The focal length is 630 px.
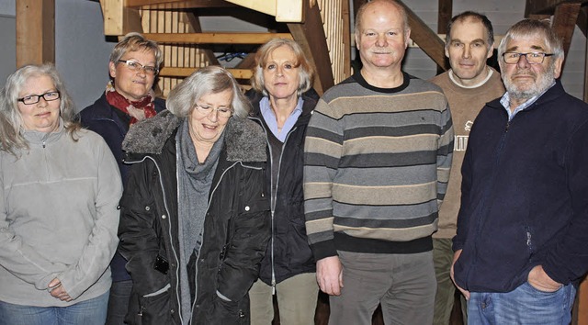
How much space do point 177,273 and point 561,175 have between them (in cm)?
138

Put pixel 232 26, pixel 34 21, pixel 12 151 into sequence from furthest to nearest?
1. pixel 232 26
2. pixel 34 21
3. pixel 12 151

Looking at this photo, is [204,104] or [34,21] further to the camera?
[34,21]

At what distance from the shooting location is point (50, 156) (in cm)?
238

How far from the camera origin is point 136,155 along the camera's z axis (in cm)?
235

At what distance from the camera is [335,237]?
2.42 meters

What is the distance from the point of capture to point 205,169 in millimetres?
2375

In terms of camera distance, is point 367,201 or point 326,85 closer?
point 367,201

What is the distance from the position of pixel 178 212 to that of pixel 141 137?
0.32 meters

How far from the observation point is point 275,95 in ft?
8.75

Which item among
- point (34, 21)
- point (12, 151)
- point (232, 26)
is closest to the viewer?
point (12, 151)

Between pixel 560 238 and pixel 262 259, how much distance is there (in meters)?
1.09

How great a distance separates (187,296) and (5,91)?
1042 millimetres

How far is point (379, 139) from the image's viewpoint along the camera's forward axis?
92.7 inches

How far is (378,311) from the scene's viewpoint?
3.87 m

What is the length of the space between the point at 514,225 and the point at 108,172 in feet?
4.98

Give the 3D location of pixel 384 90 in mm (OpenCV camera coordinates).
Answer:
(347, -277, 2414)

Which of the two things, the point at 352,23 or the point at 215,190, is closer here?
the point at 215,190

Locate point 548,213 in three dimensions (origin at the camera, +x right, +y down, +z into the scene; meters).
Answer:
(0.84, 0.17, 2.07)

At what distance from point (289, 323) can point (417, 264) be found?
595mm

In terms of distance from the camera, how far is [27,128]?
2.39 metres

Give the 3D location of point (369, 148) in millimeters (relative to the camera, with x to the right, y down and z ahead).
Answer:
(284, -53, 2357)

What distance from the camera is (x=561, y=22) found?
471 cm
